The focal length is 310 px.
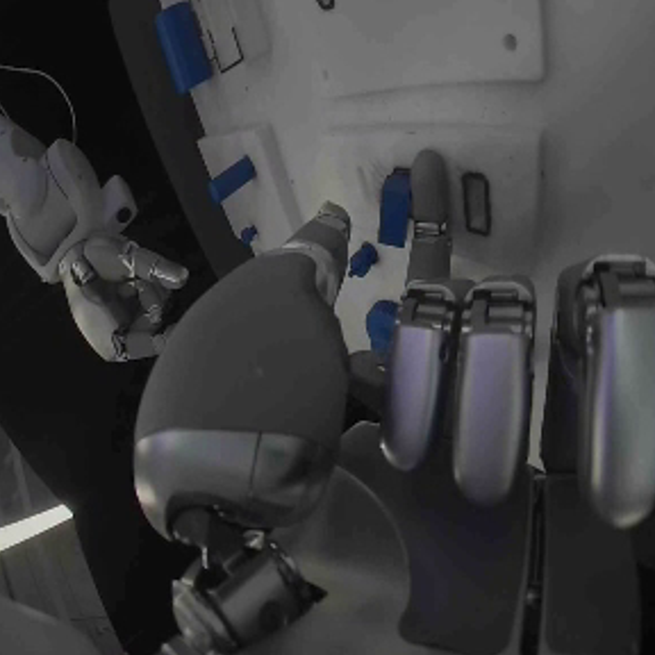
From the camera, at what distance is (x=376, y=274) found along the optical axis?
0.211 meters

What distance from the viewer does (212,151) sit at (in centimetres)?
26.4

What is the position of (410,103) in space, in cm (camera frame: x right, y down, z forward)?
(3.4, -7.6, 11.3)

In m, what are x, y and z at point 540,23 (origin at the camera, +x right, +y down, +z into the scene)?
(0.061, -0.068, 0.056)

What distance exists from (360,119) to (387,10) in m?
0.053

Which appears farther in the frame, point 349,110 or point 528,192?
point 349,110

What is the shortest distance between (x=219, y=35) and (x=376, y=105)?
11.8cm

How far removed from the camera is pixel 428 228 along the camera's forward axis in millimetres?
117

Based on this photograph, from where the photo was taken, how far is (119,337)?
274 mm

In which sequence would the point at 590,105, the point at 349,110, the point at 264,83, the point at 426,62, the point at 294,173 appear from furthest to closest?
the point at 294,173 > the point at 264,83 > the point at 349,110 > the point at 426,62 > the point at 590,105

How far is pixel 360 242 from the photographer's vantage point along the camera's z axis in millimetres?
201

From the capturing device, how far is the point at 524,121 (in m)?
0.083

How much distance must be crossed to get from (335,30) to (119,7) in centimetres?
48.2

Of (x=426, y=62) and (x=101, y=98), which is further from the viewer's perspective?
(x=101, y=98)

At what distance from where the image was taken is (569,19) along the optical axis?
0.052 meters

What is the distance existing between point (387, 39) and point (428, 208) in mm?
57

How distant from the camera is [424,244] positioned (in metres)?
0.115

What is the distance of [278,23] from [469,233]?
140 millimetres

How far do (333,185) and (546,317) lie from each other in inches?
5.13

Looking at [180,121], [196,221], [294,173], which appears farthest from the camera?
[196,221]

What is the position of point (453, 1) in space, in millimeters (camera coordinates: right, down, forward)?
(39, -82, 69)

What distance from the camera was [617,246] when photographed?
80 millimetres
